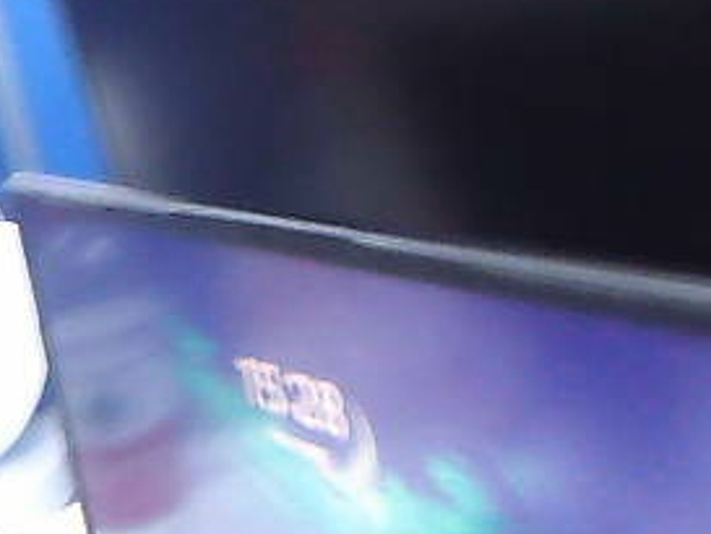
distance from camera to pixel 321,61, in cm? 49.6
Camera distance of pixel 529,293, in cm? 27.4
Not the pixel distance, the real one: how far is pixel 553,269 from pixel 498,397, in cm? 4.0
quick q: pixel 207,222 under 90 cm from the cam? Yes
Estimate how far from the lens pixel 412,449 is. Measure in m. 0.326
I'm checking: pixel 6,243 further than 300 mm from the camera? Yes
